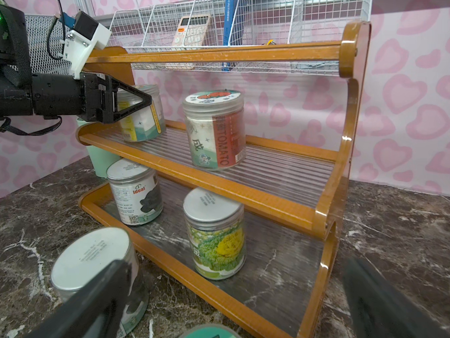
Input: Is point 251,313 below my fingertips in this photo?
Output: Yes
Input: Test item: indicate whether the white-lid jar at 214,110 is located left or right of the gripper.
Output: Left
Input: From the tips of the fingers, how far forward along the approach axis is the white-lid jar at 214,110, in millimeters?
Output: About 200 millimeters
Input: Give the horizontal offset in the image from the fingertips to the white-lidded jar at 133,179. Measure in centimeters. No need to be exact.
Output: Left 18 centimeters
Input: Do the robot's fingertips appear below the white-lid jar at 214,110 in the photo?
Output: Yes
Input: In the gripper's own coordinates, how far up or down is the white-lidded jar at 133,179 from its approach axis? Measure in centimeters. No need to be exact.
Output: Down 14 centimeters
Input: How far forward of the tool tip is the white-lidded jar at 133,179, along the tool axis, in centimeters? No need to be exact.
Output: About 26 centimeters
